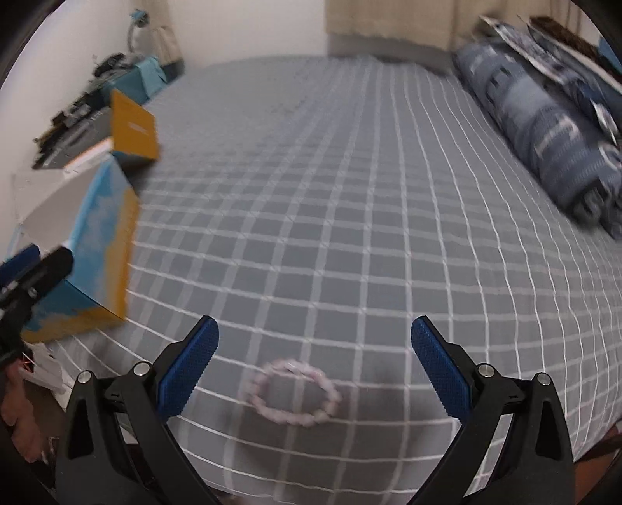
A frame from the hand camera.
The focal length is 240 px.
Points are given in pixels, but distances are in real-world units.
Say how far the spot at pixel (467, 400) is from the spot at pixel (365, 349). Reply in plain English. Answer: Looks like 16.5cm.
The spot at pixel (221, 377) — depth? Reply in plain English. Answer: 19.4cm from the camera.
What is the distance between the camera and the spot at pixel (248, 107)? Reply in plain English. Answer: It's about 59.5cm away.
